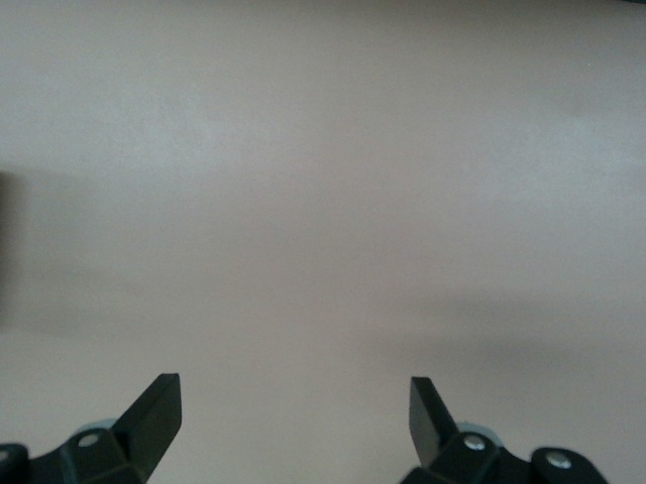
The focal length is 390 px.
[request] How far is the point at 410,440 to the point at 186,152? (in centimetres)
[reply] 55.4cm
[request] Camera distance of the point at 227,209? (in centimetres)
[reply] 57.4cm
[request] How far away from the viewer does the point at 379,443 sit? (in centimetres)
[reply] 60.9cm
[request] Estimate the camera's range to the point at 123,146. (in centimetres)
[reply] 56.8cm
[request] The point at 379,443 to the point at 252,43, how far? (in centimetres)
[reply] 62.7cm
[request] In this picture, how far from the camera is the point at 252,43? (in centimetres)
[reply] 54.6cm
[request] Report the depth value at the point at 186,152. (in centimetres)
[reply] 56.7cm
